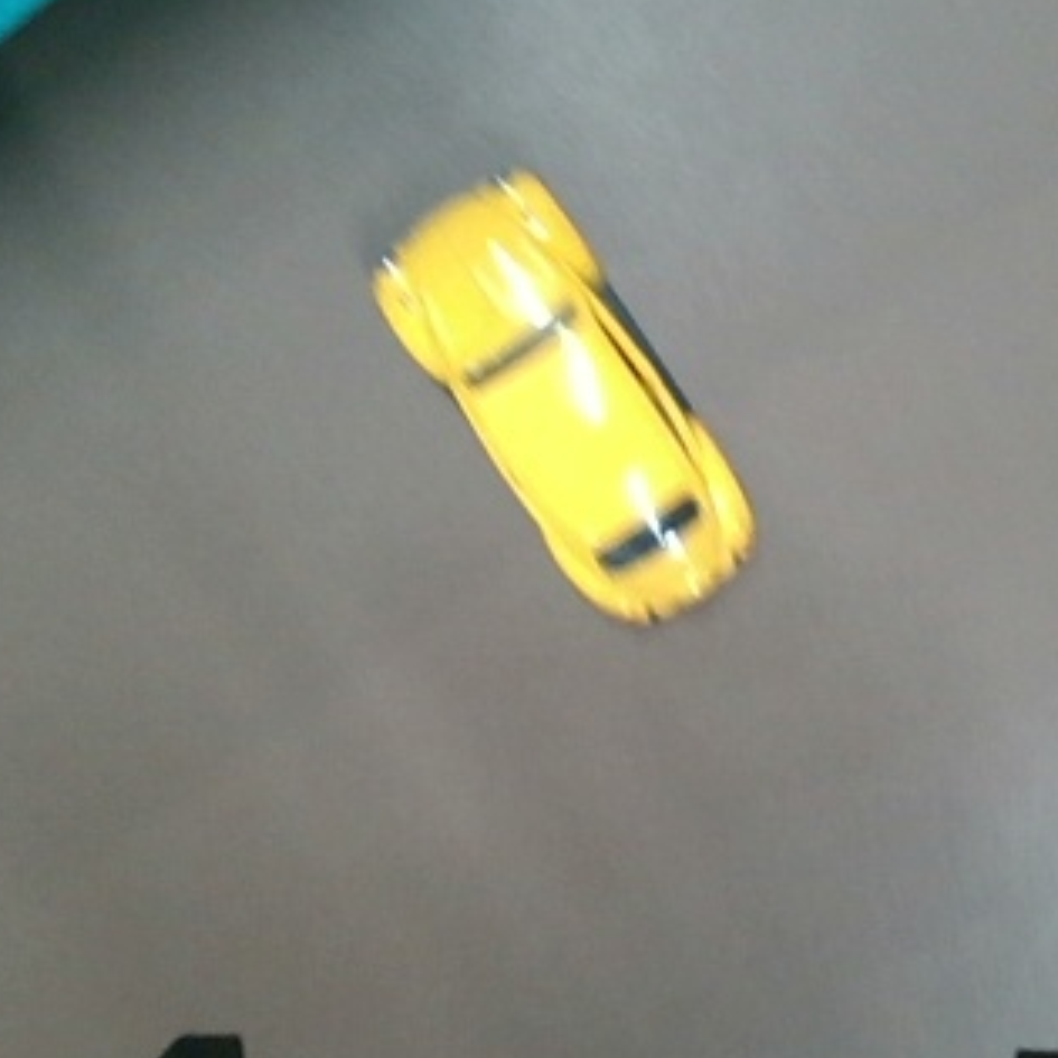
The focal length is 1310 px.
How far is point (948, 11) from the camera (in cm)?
30.1
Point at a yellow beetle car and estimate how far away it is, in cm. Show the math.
Location: (488, 293)
Edge pixels: (435, 209), (708, 596)
Apparent size = √((708 − 435)² + (596 − 209)²) = 474 px
Physical size ≈ 10.7 cm
Distance from the camera = focal length × physical size / apparent size = 1310 × 10.7 / 474 = 29.6 cm
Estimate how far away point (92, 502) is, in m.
0.316
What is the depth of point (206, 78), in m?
0.297
